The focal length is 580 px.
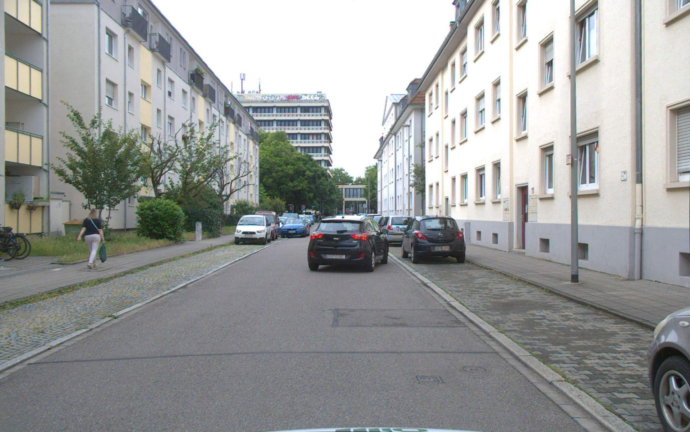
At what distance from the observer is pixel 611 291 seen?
10589 millimetres

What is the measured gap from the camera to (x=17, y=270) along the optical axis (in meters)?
15.0

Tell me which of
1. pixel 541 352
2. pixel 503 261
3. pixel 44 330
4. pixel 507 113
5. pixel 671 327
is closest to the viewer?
pixel 671 327

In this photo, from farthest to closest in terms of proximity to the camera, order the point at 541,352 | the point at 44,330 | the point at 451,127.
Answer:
the point at 451,127, the point at 44,330, the point at 541,352

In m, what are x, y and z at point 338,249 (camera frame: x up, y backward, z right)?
(-0.92, -15.06, -0.32)

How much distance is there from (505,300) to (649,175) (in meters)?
4.45

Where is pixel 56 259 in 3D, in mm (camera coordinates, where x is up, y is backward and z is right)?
(-1402, -18079, -9169)

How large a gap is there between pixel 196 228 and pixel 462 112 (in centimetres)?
1535

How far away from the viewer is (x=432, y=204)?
41.1 m

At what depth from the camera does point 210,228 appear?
35.6m

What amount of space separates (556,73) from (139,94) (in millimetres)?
28896

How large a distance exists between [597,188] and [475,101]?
43.4 feet

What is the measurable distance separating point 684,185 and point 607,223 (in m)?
2.94

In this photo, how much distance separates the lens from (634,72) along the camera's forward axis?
12.4 metres

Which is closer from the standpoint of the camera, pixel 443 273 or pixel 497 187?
pixel 443 273

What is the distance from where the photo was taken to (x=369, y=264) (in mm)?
15188

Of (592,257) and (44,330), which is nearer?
(44,330)

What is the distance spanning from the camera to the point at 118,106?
34060 millimetres

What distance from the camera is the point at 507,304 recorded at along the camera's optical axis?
9.99 metres

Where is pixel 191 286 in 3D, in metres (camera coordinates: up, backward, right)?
(-1.61, -13.37, -3.68)

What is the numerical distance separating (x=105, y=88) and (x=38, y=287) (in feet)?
75.1

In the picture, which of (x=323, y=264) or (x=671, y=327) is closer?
(x=671, y=327)

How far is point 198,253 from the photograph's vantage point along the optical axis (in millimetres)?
23164
